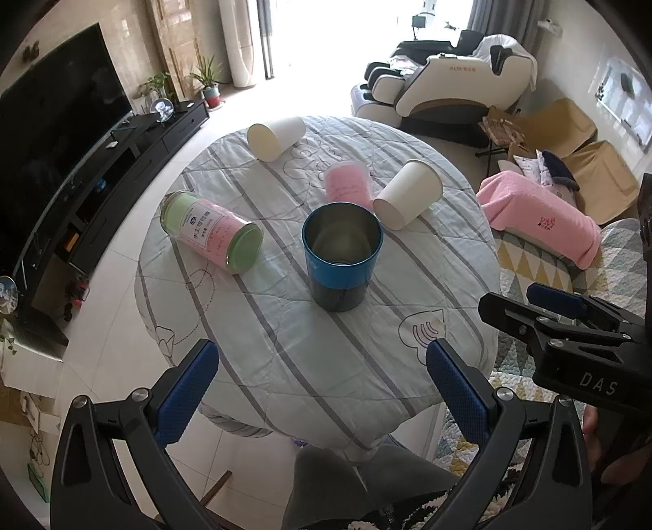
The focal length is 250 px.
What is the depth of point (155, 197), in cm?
131.2
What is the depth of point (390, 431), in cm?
23.1
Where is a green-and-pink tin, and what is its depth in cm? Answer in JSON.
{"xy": [210, 230], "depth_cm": 25.4}
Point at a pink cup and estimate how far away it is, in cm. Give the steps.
Position in the image: (349, 186)
Endpoints: (324, 185), (371, 185)
Apparent size = 371 - 324 = 47 px
True size: about 6.0 cm
Depth = focal length * true size / apparent size = 250 * 6.0 / 47 = 31.9 cm
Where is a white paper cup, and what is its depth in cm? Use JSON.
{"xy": [408, 194], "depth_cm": 29.6}
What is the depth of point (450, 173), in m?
0.385
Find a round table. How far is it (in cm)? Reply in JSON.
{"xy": [326, 359], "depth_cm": 25.1}
